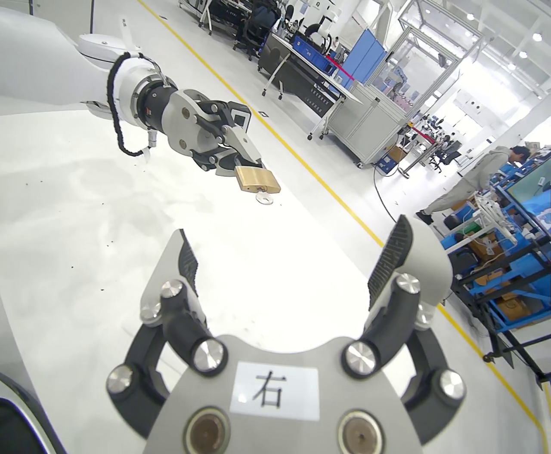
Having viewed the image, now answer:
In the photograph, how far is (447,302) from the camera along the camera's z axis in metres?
1.992

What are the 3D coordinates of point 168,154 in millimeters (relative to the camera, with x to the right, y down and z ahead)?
(-272, -154, 491)

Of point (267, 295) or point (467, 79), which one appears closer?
point (267, 295)

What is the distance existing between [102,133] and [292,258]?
0.528 meters

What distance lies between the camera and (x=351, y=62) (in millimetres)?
5771

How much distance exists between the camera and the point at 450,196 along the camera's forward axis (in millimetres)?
2700

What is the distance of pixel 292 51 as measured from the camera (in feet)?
8.295

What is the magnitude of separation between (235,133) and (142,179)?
0.988 feet

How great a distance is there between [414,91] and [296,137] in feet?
5.293

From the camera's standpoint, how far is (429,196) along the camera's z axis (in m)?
3.946

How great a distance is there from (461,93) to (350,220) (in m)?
5.479

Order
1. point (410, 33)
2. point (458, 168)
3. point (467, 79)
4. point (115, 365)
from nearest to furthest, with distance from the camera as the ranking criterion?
point (115, 365)
point (410, 33)
point (467, 79)
point (458, 168)

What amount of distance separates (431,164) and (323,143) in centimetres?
445.5

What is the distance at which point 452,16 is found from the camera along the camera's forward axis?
80.38 inches

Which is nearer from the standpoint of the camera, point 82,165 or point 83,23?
point 82,165

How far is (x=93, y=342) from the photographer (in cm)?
24.4

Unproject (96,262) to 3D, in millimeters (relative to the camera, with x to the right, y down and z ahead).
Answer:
(-283, 71, 298)

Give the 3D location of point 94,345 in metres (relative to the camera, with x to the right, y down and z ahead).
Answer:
(-0.243, 0.170, 0.243)

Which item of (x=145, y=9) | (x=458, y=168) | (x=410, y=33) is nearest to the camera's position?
(x=410, y=33)

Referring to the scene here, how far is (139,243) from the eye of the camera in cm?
34.4

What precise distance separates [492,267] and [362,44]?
21.082ft

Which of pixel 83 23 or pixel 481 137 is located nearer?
pixel 83 23

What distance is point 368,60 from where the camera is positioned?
590.3 cm
